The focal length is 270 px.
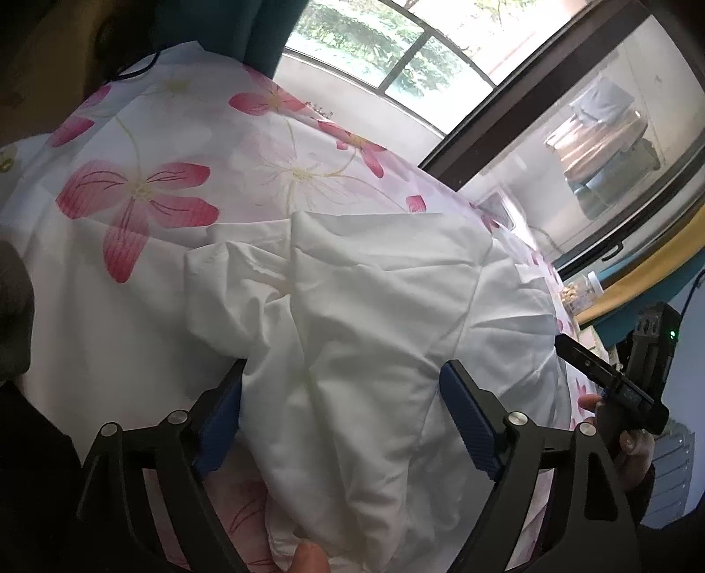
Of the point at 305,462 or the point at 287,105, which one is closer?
the point at 305,462

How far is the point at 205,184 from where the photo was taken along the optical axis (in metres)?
0.151

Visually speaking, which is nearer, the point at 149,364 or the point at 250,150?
the point at 149,364

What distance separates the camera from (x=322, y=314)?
0.369ft

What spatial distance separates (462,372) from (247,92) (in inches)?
11.73

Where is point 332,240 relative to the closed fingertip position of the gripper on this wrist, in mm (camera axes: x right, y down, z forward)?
(-8, -59, 6)

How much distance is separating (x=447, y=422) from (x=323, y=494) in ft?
0.202

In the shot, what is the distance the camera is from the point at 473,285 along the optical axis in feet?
0.461

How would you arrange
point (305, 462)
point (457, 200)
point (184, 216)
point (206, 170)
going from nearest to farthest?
1. point (305, 462)
2. point (184, 216)
3. point (206, 170)
4. point (457, 200)

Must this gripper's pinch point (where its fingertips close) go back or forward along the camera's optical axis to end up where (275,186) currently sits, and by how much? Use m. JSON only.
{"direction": "forward", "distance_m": 0.056}

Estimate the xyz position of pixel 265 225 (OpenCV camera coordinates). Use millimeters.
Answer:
(-47, -35, 144)

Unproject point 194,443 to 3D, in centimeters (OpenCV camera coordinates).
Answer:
(-4.8, 4.8, 6.4)

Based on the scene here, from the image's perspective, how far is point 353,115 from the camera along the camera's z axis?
150.3 centimetres

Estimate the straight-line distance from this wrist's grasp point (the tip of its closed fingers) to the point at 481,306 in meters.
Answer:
0.076

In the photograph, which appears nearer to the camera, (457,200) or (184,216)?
(184,216)

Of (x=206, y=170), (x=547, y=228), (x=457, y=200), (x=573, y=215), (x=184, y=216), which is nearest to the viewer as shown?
(x=184, y=216)

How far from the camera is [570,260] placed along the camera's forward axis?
82.0cm

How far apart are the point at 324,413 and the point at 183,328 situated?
0.074m

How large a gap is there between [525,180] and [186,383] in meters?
2.700

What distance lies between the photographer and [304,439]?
3.71 inches

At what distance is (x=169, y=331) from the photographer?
0.338 ft

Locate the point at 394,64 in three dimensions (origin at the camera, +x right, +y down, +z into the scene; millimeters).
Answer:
(286, -1431, 1281)

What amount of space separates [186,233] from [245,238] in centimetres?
3.6

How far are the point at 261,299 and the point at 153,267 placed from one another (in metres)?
0.062

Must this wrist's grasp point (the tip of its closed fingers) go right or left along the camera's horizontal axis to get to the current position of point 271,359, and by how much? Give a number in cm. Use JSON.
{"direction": "left", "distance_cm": 3.1}

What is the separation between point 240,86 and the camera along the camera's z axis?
7.96 inches

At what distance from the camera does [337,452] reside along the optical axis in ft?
0.301
